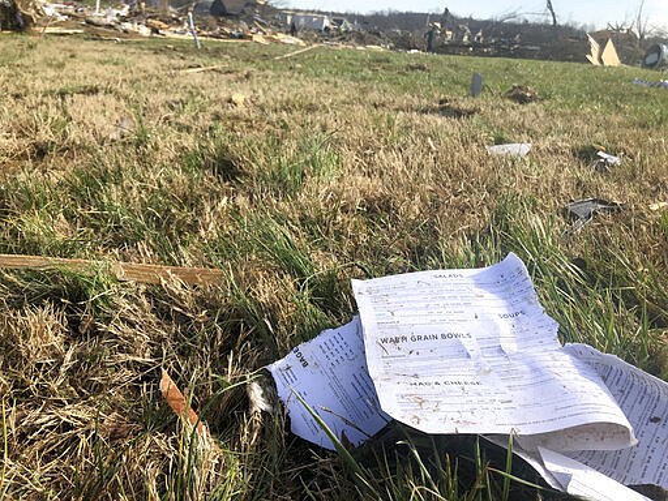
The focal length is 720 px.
1. i need the depth for the white paper page at pixel <480, 359>
Round it.
approx. 0.69 meters
2. Let's figure out how wide the white paper page at pixel <480, 359> is. Round it.
approx. 0.17 meters
3. So how long's the white paper page at pixel <480, 359>? Round it.
approx. 0.29 meters
4. Find the depth of the scattered debris at pixel <180, 403>. Round it.
approx. 0.67 meters
